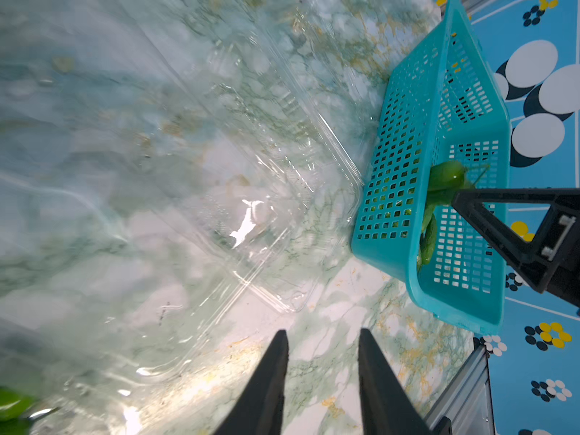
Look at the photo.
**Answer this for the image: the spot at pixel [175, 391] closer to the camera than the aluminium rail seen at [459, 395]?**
yep

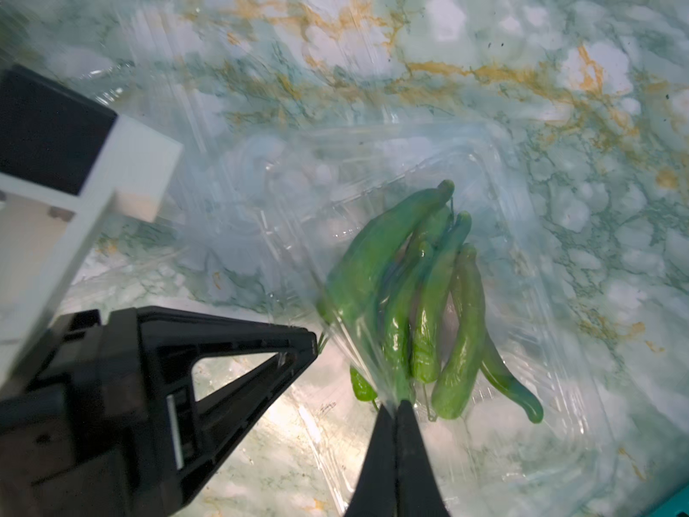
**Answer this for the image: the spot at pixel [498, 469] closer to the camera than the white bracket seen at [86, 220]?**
nope

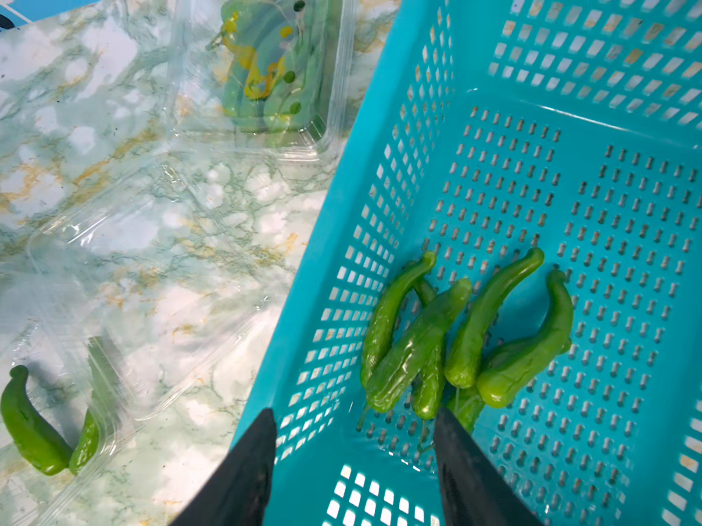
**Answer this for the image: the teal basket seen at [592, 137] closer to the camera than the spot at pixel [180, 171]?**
yep

